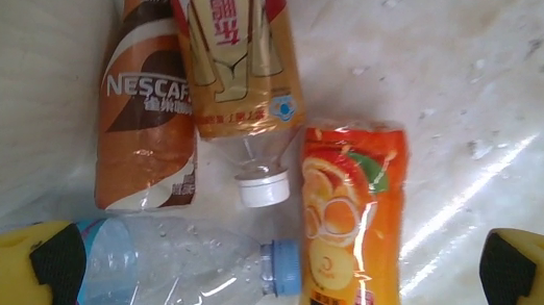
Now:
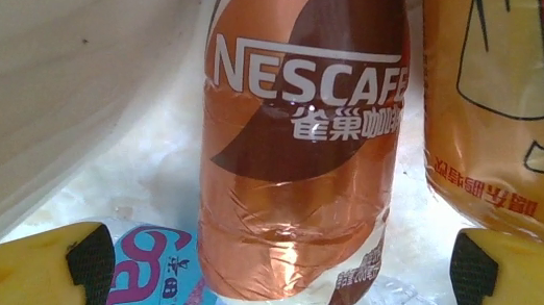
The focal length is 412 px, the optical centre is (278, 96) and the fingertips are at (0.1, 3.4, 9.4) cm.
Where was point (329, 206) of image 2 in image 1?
[163, 141]
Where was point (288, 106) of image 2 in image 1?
[142, 96]
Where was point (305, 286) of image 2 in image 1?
[155, 183]
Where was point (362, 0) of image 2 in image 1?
[166, 58]
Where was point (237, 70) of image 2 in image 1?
[118, 85]
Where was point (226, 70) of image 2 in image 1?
[113, 87]
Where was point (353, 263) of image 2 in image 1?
[179, 178]
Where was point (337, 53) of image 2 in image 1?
[160, 75]
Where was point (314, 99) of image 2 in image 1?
[152, 93]
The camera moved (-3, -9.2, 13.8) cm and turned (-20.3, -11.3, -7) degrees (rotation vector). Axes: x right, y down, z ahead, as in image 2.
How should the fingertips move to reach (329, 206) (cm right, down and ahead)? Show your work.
Match in image 1: (163, 141)
Lens distortion: small
Without the rotation = (163, 141) rotated by (20.3, 11.3, 7) degrees = (250, -16)
Parallax in y = -16 - 206 = -222 px
Pixels from centre = -16 - 96 = -112 px
Depth = (focal length * move down - pixels from centre * move ahead) / parallax = (412 * (-9.2) - (-112) * 13.8) / (-222) = (-3790.4 - (-1545.6)) / (-222) = -2244.8 / (-222) = 10.1 cm
Right of the camera = (x - centre x) * depth / focal length = (329 - 278) * 10.1 / 412 = 1.3 cm
Down from the camera = (y - centre y) * depth / focal length = (206 - 96) * 10.1 / 412 = 2.7 cm
Offset = (right, down, depth) - fingertips = (1.3, 2.7, 10.1) - (0.1, 3.4, 9.4) = (1.2, -0.7, 0.7) cm
Between the fingers? maybe
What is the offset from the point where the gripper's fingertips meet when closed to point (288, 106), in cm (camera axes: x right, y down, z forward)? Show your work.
Match in image 1: (142, 96)
Lens distortion: small
Without the rotation = (142, 96) rotated by (20.3, 11.3, 7) degrees = (232, -66)
Parallax in y = -66 - 106 = -172 px
Pixels from centre = -66 - 96 = -162 px
Depth = (focal length * move down - pixels from centre * move ahead) / parallax = (412 * (-9.2) - (-162) * 13.8) / (-172) = (-3790.4 - (-2235.6)) / (-172) = -1554.8 / (-172) = 9.0 cm
Right of the camera = (x - centre x) * depth / focal length = (288 - 278) * 9.0 / 412 = 0.2 cm
Down from the camera = (y - centre y) * depth / focal length = (106 - 96) * 9.0 / 412 = 0.2 cm
Offset = (right, down, depth) - fingertips = (0.2, 0.2, 9.0) - (0.1, 3.4, 9.4) = (0.1, -3.2, -0.4) cm
Between the fingers? no
